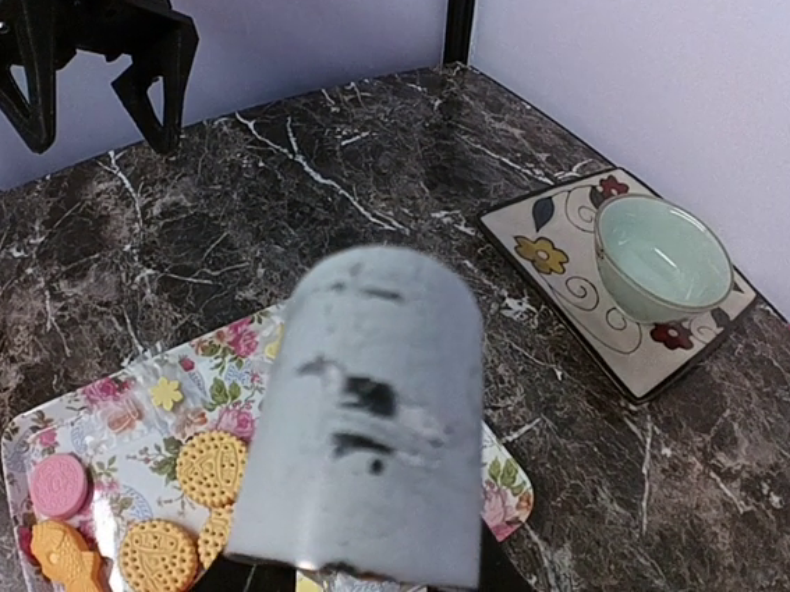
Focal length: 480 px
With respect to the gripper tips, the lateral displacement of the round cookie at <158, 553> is 0.113 m to the left.
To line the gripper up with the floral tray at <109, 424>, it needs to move 0.168 m to the left.
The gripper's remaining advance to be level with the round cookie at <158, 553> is 0.060 m.
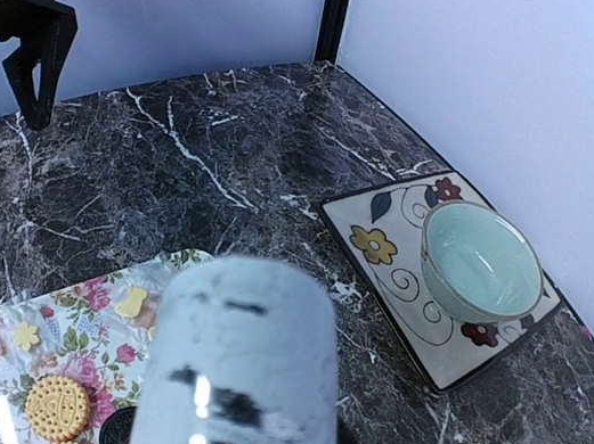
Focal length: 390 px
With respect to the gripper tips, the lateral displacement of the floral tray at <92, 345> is 0.112 m to the left.
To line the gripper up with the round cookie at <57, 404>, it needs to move 0.125 m to the left.
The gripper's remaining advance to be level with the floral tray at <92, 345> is 0.142 m.
